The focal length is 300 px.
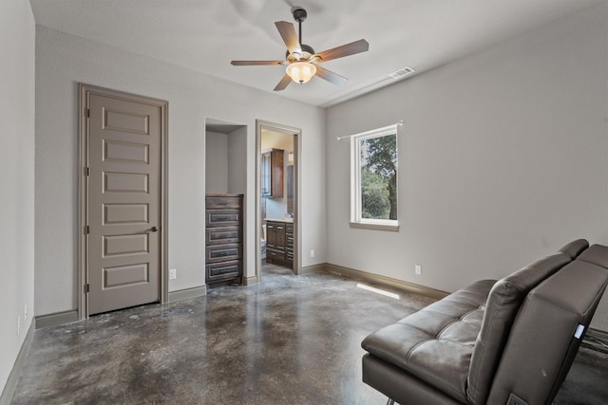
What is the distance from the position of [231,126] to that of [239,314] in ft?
8.83

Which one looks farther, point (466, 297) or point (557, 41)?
point (557, 41)

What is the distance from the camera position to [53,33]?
299 centimetres

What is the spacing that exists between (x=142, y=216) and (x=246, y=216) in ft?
4.55

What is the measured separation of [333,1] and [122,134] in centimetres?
262

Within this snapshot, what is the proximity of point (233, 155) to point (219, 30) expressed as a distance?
6.74ft

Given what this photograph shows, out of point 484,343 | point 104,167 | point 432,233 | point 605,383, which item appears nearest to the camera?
point 484,343

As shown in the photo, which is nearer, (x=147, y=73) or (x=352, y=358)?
(x=352, y=358)

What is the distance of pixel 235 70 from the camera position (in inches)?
154

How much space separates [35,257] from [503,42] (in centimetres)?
521

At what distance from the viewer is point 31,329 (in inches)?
105

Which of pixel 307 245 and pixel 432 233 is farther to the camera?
pixel 307 245

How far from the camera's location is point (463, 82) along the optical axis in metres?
3.54

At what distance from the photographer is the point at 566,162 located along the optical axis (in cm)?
280

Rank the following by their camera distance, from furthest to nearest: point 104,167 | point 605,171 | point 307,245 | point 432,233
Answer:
point 307,245
point 432,233
point 104,167
point 605,171

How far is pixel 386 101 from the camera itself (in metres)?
4.39

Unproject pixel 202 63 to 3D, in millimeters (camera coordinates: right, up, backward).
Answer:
(-1245, 1718, -3699)

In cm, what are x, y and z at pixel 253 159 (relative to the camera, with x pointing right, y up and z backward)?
(-76, 64, -450)

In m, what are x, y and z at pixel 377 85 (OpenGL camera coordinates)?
(1.06, 1.69, -4.34)

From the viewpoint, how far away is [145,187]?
140 inches

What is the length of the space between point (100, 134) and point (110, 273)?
5.00 feet

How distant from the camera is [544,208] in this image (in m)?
2.93

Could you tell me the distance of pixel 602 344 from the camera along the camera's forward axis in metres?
2.20
